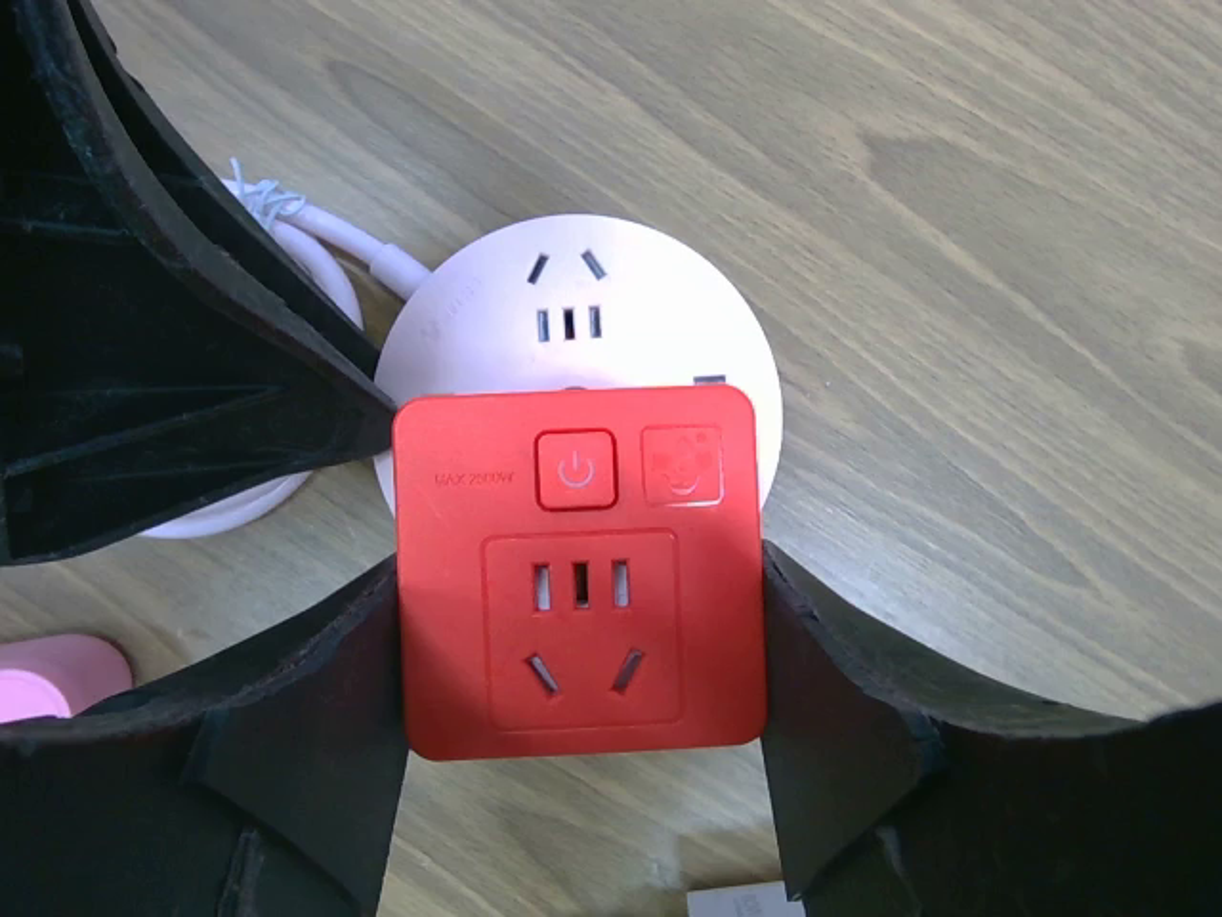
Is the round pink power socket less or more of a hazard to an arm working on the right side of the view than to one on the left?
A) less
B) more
A) less

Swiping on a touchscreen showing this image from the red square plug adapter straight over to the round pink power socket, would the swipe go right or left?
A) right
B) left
B) left

